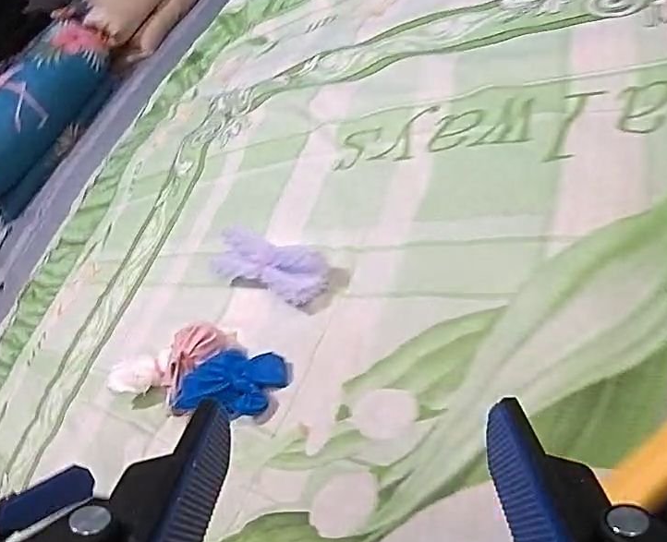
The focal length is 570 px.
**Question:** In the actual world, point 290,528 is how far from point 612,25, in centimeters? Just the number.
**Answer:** 49.2

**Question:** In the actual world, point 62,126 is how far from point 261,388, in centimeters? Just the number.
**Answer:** 149.3

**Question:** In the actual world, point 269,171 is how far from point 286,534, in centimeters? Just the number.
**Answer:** 44.0

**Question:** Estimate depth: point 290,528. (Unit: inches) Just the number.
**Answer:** 13.8

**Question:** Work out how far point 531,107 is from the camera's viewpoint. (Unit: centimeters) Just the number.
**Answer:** 44.5

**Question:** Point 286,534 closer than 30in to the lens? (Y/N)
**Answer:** Y.

